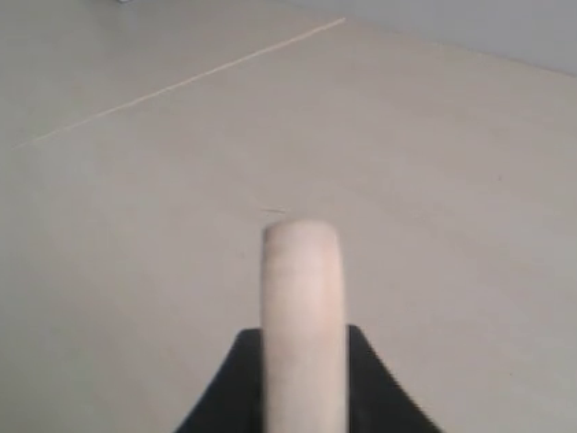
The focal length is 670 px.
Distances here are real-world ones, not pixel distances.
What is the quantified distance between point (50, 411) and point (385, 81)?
1.673 feet

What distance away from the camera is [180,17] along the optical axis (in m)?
1.168

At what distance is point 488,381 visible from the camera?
39.2 centimetres

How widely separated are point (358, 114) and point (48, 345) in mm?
388

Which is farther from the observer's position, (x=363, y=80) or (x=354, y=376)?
(x=363, y=80)

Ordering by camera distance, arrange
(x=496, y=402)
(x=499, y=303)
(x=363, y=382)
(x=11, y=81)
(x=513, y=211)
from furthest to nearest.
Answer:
(x=11, y=81)
(x=513, y=211)
(x=499, y=303)
(x=496, y=402)
(x=363, y=382)

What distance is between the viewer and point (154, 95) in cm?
87.1

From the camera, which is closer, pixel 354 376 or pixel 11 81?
pixel 354 376

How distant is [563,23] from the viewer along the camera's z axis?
68.3 cm

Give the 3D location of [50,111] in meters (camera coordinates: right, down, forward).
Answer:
(-0.314, -0.138, 0.889)

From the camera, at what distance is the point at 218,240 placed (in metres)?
0.563

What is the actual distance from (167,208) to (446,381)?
318mm

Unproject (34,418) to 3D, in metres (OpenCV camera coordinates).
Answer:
(-0.160, 0.127, 0.434)

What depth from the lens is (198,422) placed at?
9.2cm

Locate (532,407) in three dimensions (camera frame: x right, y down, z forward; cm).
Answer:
(13.2, 10.3, 37.3)

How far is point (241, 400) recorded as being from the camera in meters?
0.098

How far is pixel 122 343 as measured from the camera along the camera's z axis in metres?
0.477

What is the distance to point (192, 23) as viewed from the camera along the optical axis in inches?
43.83

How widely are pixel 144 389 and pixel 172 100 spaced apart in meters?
0.482

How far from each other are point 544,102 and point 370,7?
1.160 feet

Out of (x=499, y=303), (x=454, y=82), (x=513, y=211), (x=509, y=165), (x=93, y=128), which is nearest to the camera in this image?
(x=499, y=303)

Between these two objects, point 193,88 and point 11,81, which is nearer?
point 193,88

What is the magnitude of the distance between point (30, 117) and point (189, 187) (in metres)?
0.350
